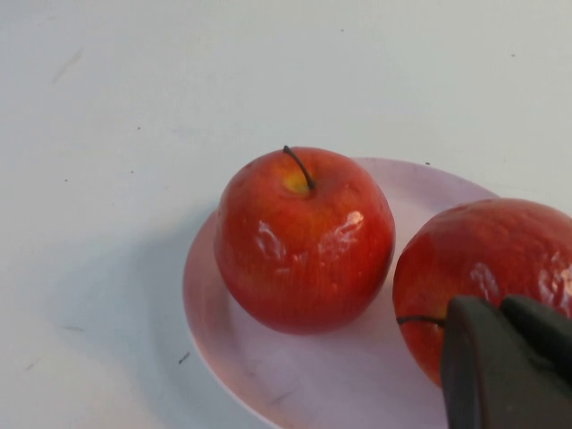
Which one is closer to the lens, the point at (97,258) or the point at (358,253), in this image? the point at (358,253)
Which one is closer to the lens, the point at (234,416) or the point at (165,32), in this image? the point at (234,416)
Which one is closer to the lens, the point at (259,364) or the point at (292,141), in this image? the point at (259,364)
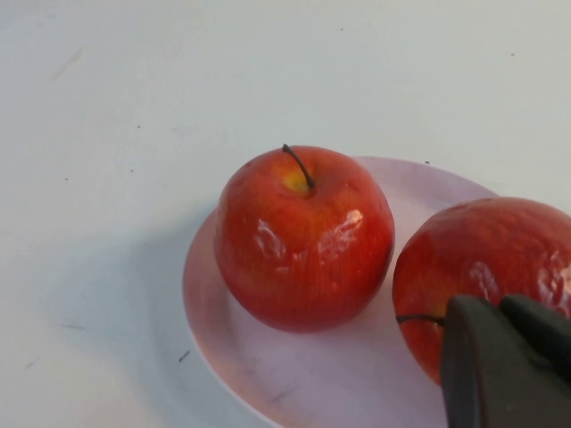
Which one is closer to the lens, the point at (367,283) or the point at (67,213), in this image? the point at (367,283)
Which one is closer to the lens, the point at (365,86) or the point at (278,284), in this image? the point at (278,284)
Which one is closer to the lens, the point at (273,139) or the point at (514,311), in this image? the point at (514,311)
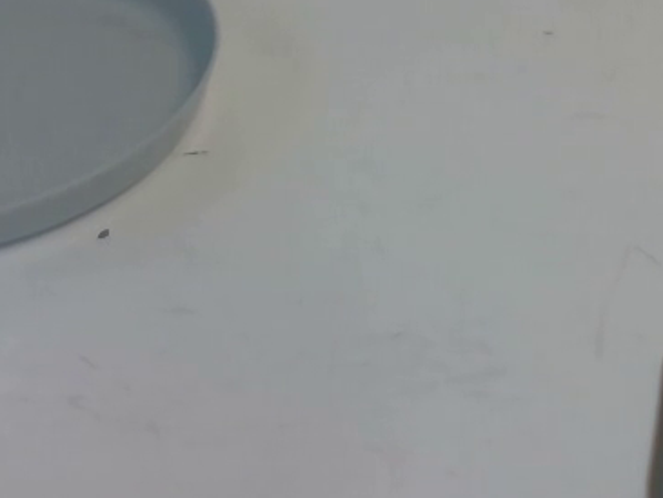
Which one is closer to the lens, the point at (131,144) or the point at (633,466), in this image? the point at (633,466)
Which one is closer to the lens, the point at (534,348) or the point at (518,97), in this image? the point at (534,348)
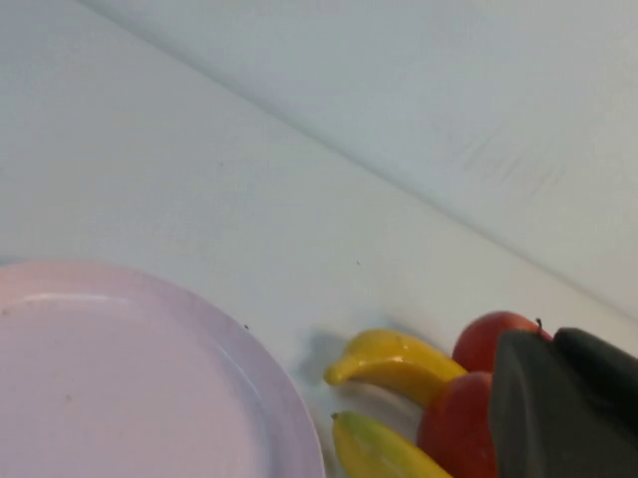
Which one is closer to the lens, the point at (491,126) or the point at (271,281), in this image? the point at (271,281)
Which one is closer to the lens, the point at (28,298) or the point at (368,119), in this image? the point at (28,298)
